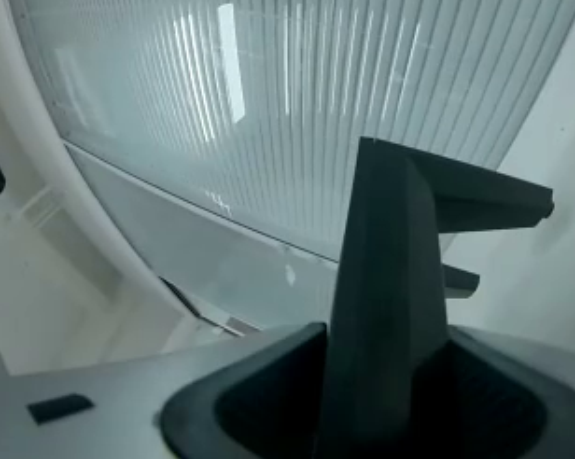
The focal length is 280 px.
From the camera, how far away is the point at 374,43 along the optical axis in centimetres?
30.4

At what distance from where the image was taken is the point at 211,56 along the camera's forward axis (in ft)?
1.486

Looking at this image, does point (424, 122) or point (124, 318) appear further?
point (124, 318)

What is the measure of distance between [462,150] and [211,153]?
527 millimetres

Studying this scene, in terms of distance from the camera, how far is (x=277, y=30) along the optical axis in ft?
1.183

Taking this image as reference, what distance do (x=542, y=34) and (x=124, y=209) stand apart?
152.1 centimetres

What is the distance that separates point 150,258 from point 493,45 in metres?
1.862

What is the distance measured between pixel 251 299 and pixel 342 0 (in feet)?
3.882

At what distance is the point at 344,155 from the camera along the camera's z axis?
0.467 metres

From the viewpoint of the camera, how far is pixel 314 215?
63.0cm

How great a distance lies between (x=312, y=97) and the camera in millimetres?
414

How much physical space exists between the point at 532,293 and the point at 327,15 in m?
0.396

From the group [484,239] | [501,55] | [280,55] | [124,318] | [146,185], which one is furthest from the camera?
[124,318]

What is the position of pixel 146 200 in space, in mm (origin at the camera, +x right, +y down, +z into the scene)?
(-523, -95, 1048)

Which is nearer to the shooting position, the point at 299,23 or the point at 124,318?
the point at 299,23

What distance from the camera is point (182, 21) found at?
42.9 centimetres

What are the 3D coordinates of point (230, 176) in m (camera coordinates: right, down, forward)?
(-0.136, -0.122, 0.675)

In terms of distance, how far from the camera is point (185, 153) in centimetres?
70.3

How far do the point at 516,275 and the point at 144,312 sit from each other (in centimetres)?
320.7

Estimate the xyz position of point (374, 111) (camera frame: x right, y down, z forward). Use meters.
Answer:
(0.122, -0.175, 0.377)

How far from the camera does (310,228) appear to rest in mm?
671

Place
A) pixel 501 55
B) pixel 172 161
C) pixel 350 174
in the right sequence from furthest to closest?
1. pixel 172 161
2. pixel 350 174
3. pixel 501 55

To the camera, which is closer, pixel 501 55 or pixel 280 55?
pixel 501 55
